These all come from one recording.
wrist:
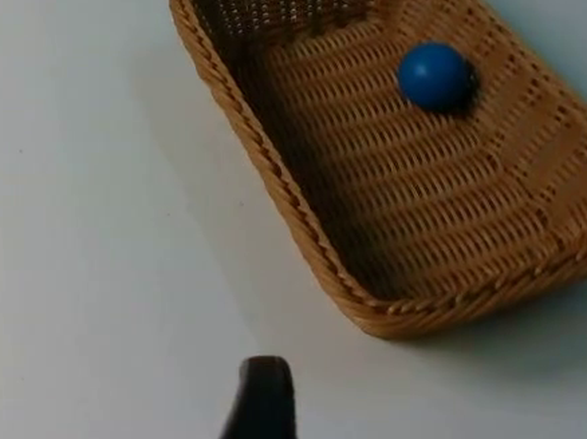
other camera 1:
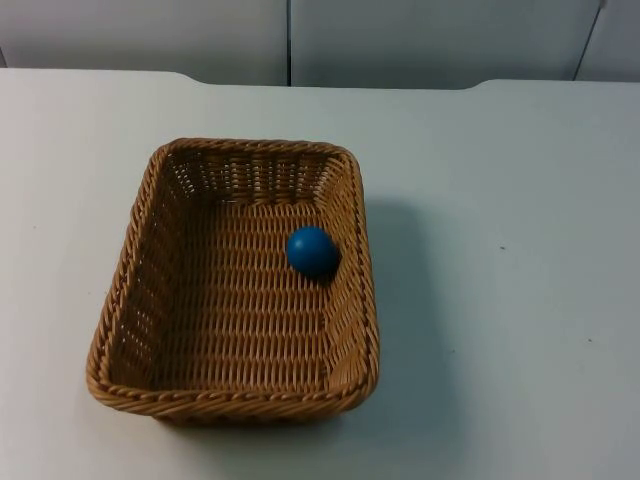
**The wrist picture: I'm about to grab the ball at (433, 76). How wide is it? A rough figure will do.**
2 in

